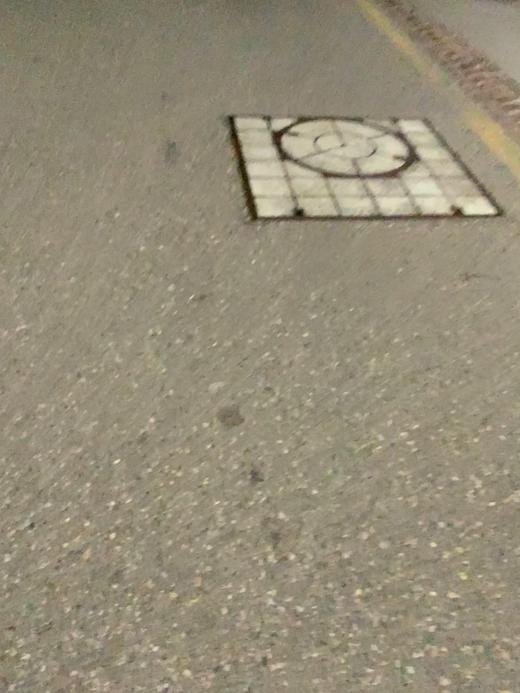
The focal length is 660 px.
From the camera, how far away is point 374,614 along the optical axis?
1451 millimetres

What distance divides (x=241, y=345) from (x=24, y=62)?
9.94 feet

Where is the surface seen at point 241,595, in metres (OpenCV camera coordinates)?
(-0.04, 0.55, 1.46)

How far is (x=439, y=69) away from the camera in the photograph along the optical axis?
4.54 metres

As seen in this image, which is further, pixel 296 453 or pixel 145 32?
pixel 145 32

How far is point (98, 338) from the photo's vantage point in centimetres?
208

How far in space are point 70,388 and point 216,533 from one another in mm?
639

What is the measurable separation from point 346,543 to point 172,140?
7.77ft

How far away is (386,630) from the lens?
143cm

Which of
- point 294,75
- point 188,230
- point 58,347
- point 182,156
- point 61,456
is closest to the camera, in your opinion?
point 61,456

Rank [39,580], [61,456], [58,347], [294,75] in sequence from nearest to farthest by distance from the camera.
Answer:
[39,580] → [61,456] → [58,347] → [294,75]

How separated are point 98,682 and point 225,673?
0.25 metres

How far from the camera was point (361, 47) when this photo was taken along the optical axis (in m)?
4.88

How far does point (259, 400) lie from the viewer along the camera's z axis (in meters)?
1.93

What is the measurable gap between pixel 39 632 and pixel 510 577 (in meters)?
1.05

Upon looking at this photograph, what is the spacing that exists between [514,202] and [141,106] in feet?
6.70

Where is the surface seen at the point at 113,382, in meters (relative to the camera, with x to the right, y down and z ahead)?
(-0.43, 0.10, 1.94)

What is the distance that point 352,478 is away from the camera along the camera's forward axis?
1.74m

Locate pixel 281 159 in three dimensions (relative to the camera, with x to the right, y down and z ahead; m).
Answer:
(0.10, -0.91, 3.17)

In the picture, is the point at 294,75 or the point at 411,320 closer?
the point at 411,320

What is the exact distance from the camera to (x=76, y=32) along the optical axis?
4.77 meters

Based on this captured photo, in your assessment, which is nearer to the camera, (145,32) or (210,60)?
(210,60)

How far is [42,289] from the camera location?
2.27 metres
